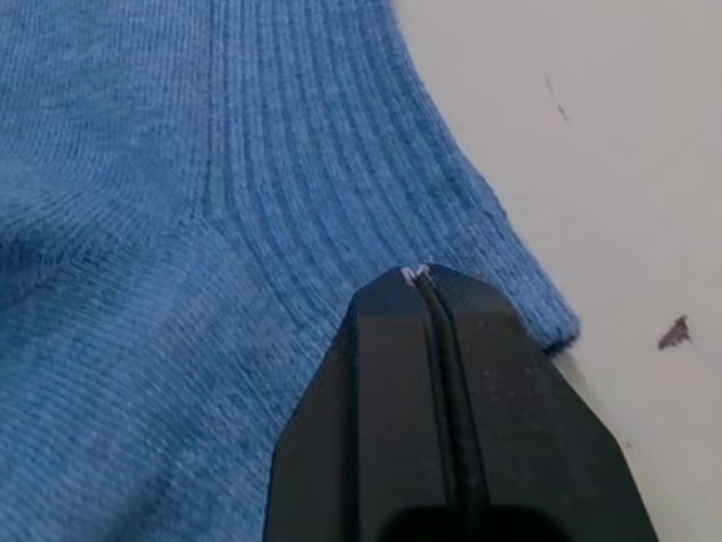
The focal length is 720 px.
**Where along the depth axis is the surface at (425, 126), counting from the camera? A rough figure will do.**
11 cm

**Please determine whether the surface at (414, 376) is closer to the camera than the surface at (549, 93).**
Yes

**Between the surface at (549, 93) and the surface at (254, 110), how far is it? A rough figure will do.**
5 cm

**What's the distance from my viewpoint to the surface at (254, 110)? A rough figure will do.**
12 cm

**What's the as-the-crow-flies distance from the surface at (414, 376) to the surface at (247, 219)? A rough figure will do.**
5 cm

